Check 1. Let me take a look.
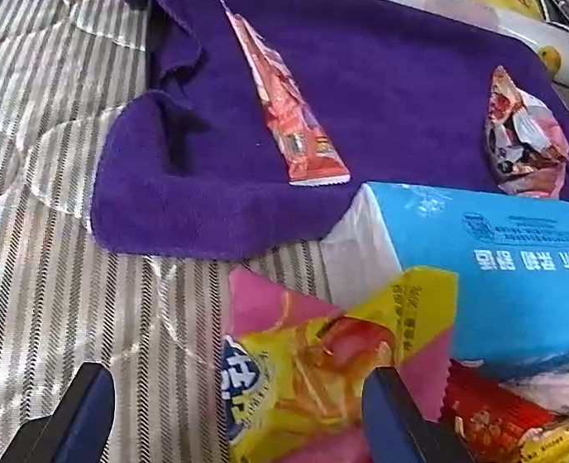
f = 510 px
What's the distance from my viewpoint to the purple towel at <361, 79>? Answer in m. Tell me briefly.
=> About 0.354 m from the camera.
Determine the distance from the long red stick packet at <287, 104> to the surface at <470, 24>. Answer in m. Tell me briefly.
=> Just about 0.235 m.
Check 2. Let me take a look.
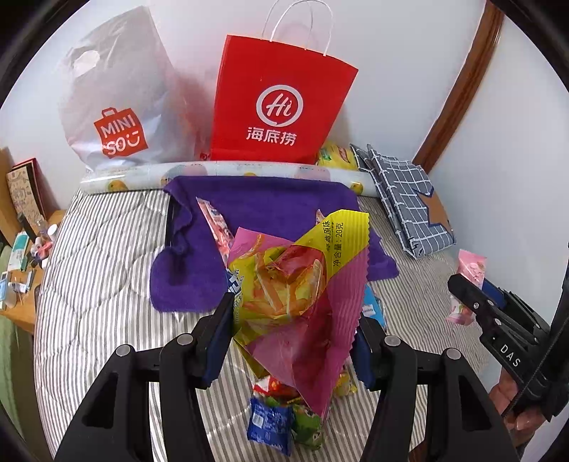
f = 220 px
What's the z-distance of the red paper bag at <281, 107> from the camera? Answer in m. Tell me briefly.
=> It's about 0.339 m away.
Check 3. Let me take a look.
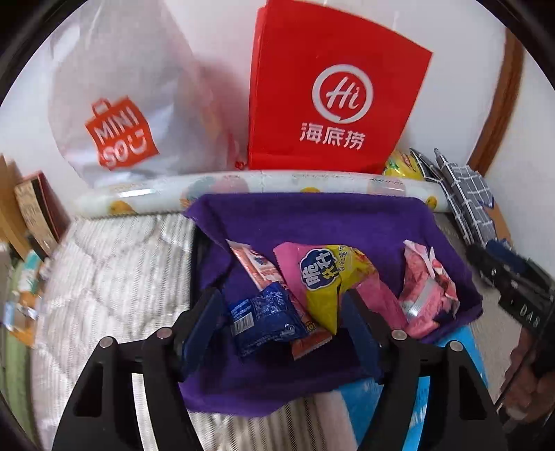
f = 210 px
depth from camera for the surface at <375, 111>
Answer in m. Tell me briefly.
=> Estimated at 0.241 m.
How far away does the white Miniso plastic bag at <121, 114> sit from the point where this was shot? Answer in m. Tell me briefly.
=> That's 0.156 m.
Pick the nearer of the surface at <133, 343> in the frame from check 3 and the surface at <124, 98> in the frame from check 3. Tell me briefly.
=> The surface at <133, 343> in the frame from check 3 sits closer.
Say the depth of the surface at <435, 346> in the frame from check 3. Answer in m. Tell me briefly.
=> 0.066 m from the camera.
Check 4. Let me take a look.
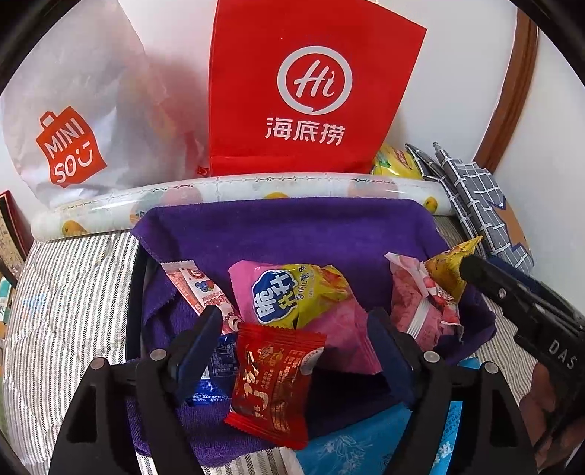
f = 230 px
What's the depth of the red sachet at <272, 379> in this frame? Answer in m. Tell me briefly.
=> 0.097 m, roughly.
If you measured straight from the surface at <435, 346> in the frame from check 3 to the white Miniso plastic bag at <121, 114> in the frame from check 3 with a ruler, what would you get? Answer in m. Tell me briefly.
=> Best guess: 0.317 m.
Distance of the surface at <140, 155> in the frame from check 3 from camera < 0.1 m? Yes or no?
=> No.
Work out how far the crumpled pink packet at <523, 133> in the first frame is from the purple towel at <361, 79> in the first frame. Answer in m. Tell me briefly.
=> I get 0.126 m.
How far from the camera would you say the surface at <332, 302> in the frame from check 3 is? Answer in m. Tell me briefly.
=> Around 0.151 m.
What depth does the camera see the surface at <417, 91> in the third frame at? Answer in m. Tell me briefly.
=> I'd estimate 0.206 m.
